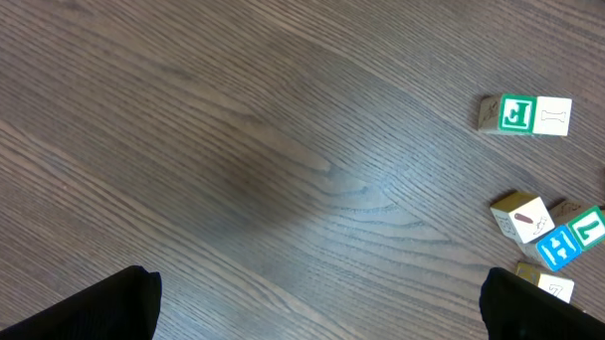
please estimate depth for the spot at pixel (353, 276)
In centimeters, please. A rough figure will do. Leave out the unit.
30

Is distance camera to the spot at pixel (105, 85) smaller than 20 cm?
no

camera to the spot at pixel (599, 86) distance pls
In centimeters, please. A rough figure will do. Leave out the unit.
29

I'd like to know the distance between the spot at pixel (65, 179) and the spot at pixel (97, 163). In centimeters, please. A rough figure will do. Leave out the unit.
3

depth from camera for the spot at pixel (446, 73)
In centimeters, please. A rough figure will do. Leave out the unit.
29

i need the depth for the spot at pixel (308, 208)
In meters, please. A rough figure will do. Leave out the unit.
0.30

